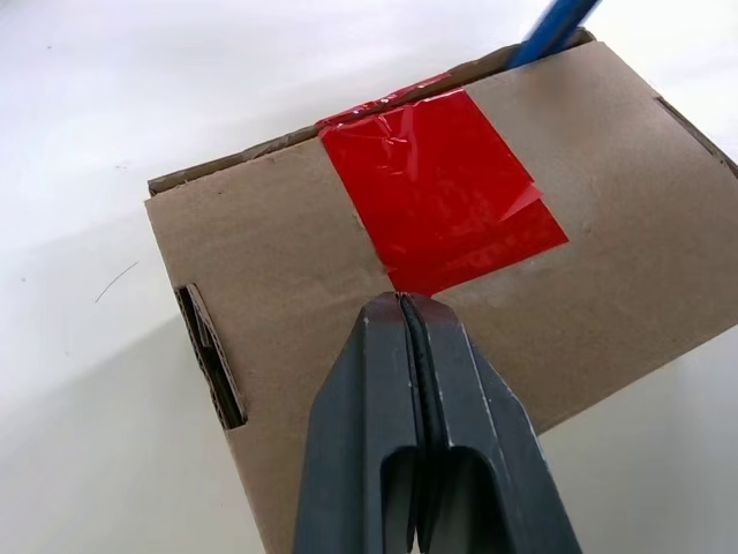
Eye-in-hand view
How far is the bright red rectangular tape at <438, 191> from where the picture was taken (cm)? Roughly 11.6 cm.
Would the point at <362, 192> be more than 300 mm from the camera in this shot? No.
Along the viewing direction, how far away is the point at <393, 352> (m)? Roughly 0.069 m.
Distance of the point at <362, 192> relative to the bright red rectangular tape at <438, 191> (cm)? Roughly 1.9 cm.
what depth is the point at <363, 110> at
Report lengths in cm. Roughly 12.7 cm.
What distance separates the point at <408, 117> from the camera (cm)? Roughly 12.6 cm.
